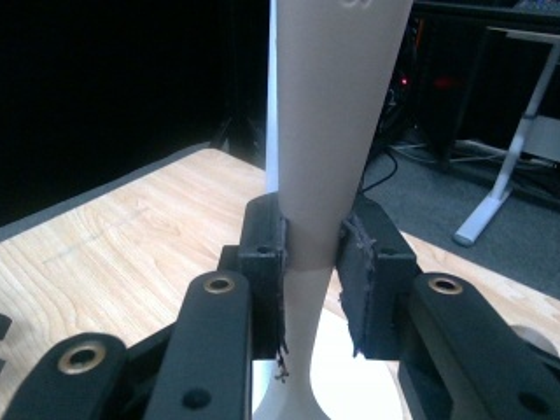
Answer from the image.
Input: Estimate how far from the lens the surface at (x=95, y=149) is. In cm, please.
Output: 143.7 cm.
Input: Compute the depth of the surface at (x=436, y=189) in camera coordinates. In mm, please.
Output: 1613 mm.
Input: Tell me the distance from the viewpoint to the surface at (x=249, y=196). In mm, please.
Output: 568 mm.
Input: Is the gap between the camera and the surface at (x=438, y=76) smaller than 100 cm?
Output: No.
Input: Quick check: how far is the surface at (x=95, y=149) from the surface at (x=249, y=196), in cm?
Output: 111.2 cm.
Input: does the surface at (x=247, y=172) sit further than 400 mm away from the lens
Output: Yes.
